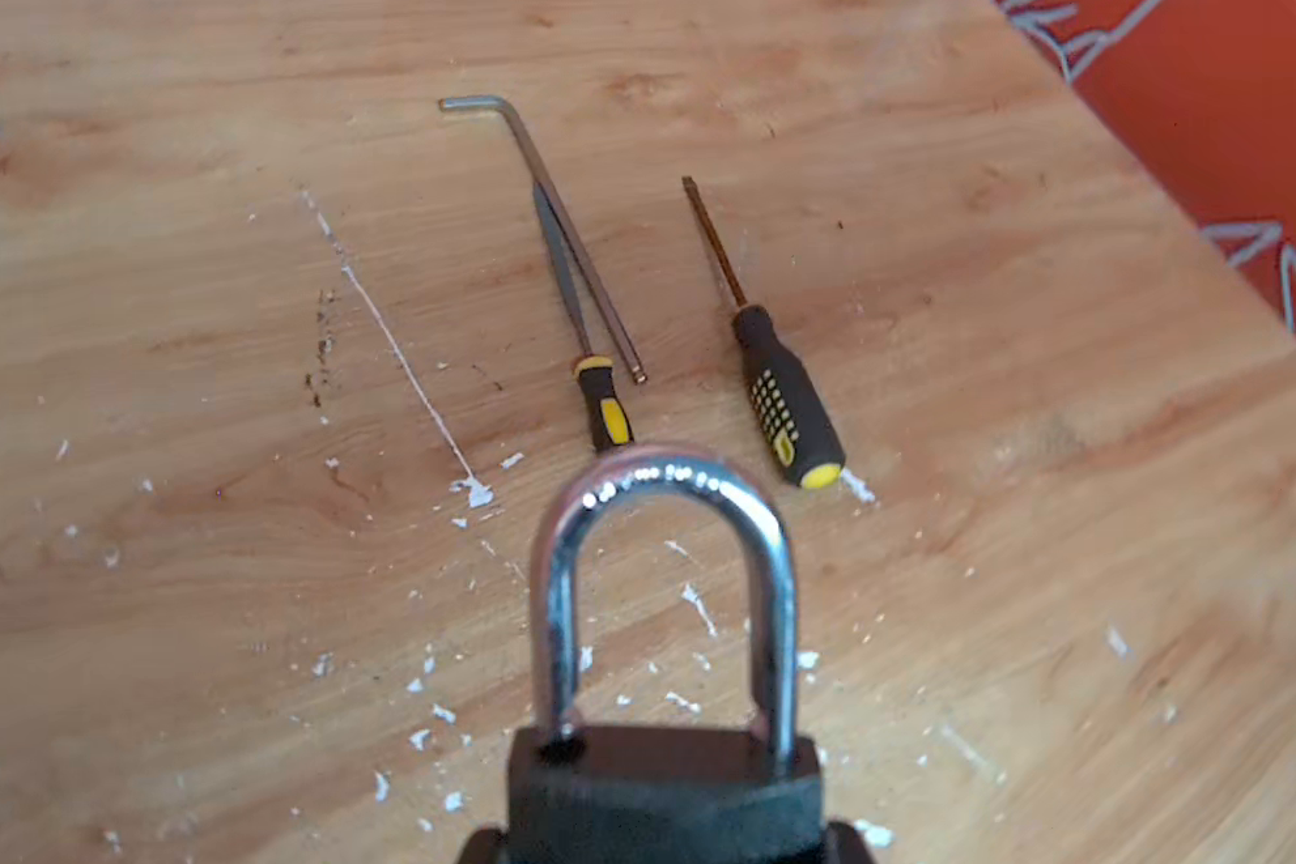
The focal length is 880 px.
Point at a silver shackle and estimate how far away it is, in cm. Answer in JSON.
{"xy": [655, 469], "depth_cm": 8.7}
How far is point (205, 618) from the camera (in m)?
0.31
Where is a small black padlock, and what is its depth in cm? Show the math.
Pixel: (665, 822)
Opposite edges: (511, 754), (816, 754)
Span in pixels = 816 − 511 = 305 px
Physical span ≈ 3.1 cm
Depth = focal length × physical span ÷ span in pixels = 880 × 3.1 ÷ 305 = 8.9 cm
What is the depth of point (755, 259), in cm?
48.1
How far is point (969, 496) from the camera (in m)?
0.43
